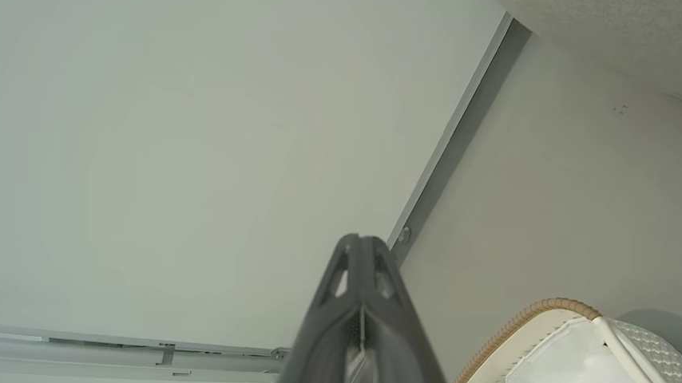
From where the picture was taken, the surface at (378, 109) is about 71.3 cm away.
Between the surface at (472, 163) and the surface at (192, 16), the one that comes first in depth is the surface at (192, 16).
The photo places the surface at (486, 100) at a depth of 78.8 cm.
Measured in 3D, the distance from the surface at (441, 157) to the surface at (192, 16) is 52.9 cm.
